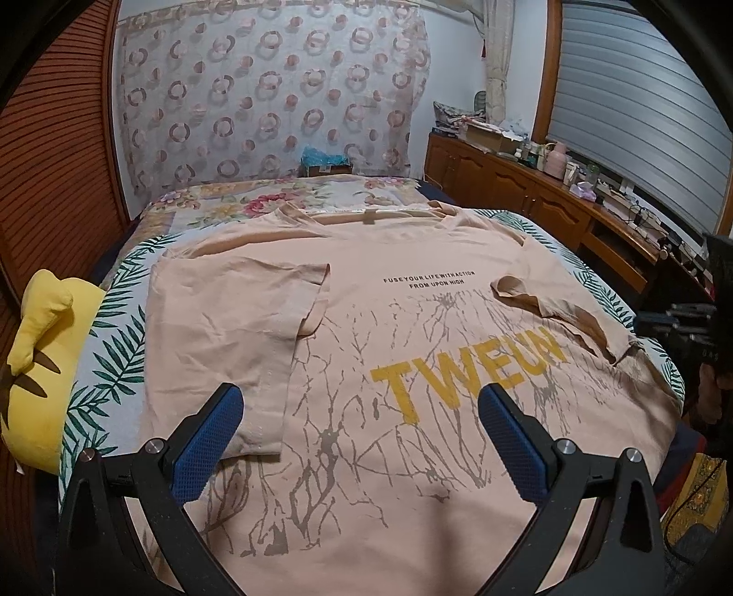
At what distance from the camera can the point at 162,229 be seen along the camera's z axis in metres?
0.79

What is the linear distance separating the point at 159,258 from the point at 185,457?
27.1cm

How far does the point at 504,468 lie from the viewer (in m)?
0.13

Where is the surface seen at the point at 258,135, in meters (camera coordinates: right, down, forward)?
(-0.669, -1.152, 1.533)

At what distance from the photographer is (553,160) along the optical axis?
1.25 meters

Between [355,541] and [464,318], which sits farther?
[464,318]

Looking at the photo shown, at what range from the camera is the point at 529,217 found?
128.6 cm

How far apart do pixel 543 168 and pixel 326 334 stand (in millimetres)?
1885

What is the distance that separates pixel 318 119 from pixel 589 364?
1999 mm

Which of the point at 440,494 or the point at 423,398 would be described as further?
the point at 423,398

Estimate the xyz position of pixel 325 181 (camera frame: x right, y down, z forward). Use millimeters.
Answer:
(-164, -615, 1260)

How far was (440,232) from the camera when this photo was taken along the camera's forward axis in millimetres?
352

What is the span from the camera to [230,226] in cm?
30.4

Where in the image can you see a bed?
[92, 362]

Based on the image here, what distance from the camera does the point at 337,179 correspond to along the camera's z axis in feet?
4.25

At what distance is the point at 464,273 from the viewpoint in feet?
0.93

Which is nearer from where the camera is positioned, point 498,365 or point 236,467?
point 236,467

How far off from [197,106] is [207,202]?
0.96 m
